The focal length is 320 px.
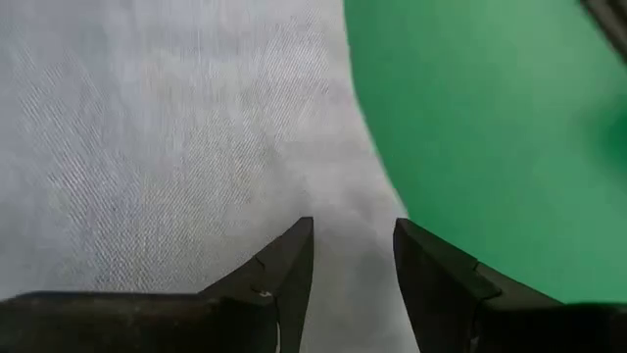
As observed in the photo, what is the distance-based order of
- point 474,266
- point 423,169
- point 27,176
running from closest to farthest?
point 474,266 < point 27,176 < point 423,169

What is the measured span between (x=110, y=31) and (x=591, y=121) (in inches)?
8.57

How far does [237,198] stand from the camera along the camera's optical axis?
113 mm

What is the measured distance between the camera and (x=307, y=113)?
12.5cm

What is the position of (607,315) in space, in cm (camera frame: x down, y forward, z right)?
(1.5, 3.4, 3.1)

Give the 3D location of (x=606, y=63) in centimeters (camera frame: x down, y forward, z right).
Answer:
(-5.9, 16.0, 14.8)

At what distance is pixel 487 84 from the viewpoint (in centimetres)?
15.7

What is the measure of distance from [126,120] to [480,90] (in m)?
0.157

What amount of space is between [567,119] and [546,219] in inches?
2.05

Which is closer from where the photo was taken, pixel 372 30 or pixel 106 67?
pixel 106 67

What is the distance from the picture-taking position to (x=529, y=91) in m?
0.158

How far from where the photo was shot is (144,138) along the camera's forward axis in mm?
109

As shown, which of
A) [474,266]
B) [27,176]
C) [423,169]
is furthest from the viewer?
[423,169]

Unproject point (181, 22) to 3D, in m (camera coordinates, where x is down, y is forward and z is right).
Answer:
(-0.060, 0.119, -0.051)

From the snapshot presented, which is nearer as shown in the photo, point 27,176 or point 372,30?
point 27,176

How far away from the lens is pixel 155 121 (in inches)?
4.38

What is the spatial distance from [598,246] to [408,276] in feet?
0.407

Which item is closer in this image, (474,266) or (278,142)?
(474,266)

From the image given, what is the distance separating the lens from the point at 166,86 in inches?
4.50

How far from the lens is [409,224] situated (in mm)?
99

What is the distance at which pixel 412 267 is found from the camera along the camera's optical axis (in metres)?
0.085

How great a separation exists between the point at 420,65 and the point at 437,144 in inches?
1.61

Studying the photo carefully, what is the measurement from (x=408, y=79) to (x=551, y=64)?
76mm
